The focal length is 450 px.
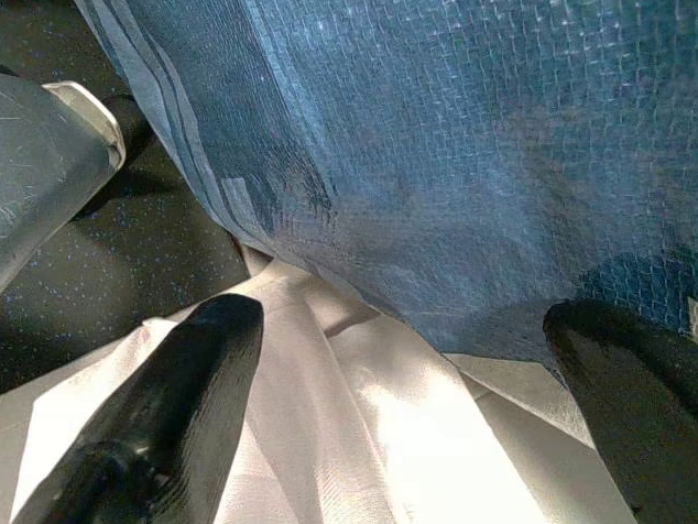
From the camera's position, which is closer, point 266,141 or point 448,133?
point 448,133

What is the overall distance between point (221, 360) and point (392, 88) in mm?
69

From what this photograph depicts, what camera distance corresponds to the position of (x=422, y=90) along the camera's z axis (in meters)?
0.095

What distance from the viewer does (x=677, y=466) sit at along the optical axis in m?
0.067

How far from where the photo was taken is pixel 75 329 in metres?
0.627

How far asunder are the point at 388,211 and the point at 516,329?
5.0cm

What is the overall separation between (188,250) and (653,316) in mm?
637

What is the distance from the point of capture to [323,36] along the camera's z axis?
106mm

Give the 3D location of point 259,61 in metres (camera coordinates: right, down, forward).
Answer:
(-0.027, -0.060, 0.131)

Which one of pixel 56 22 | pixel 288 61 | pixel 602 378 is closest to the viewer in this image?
pixel 602 378

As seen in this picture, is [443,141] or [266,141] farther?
[266,141]

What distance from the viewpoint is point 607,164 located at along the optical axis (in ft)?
0.258

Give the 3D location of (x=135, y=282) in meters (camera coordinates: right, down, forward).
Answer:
(-0.305, 0.029, 0.638)

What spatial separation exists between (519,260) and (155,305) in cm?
64.4

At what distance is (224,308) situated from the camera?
0.279ft

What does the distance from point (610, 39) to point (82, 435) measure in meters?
0.094

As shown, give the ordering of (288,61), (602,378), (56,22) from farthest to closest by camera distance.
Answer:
1. (56,22)
2. (288,61)
3. (602,378)

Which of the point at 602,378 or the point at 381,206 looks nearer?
the point at 602,378

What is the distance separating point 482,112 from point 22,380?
731mm

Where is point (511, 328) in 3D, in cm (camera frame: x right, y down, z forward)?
(4.7, 1.9, 12.8)

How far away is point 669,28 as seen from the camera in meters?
0.062

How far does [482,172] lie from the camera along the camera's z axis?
0.097 metres

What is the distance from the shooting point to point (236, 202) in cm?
23.6
